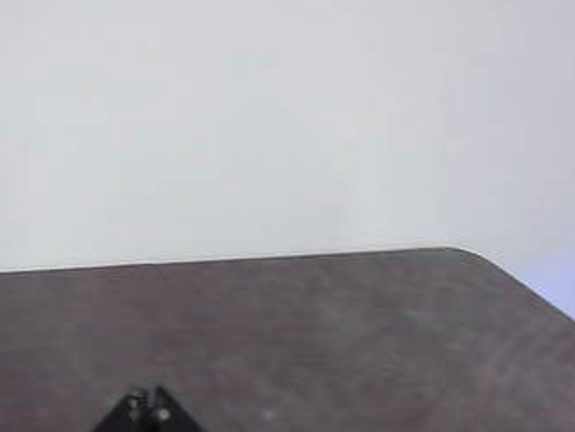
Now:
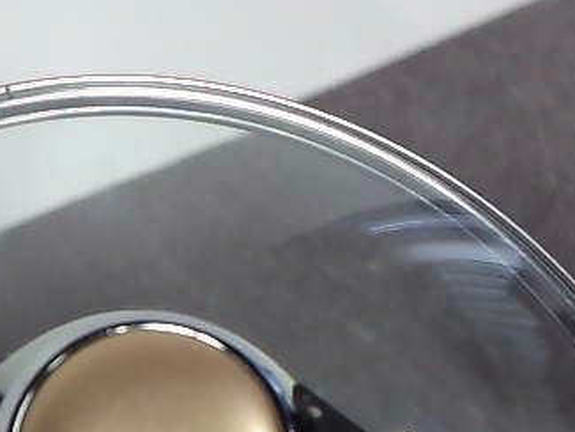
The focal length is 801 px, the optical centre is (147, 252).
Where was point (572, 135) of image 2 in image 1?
[452, 361]
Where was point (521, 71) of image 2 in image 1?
[416, 298]
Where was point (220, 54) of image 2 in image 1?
[173, 189]
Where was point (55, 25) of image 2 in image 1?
[42, 105]
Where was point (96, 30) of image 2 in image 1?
[75, 125]
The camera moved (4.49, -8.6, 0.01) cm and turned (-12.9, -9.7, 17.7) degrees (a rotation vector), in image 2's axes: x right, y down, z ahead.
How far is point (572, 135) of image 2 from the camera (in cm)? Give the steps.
Same point in image 1: (452, 361)
Lens distortion: small
Without the rotation = (452, 361) rotated by (12.9, 9.7, -17.7) degrees = (614, 54)
Parallax in y = 54 - 135 = -81 px
Pixels from centre = 54 - 252 = -198 px
Depth = (focal length * move down - pixels from centre * move ahead) / parallax = (801 * (-8.6) - (-198) * 0.01) / (-81) = (-6888.6 - (-1.98)) / (-81) = -6886.62 / (-81) = 85.0 cm
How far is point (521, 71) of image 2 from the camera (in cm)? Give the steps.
Same point in image 1: (416, 298)
Lens distortion: small
Without the rotation = (416, 298) rotated by (12.9, 9.7, -17.7) degrees = (557, -1)
Parallax in y = -1 - 71 = -72 px
Pixels from centre = -1 - 252 = -253 px
Depth = (focal length * move down - pixels from centre * move ahead) / parallax = (801 * (-8.6) - (-253) * 0.01) / (-72) = (-6888.6 - (-2.53)) / (-72) = -6886.07 / (-72) = 95.6 cm
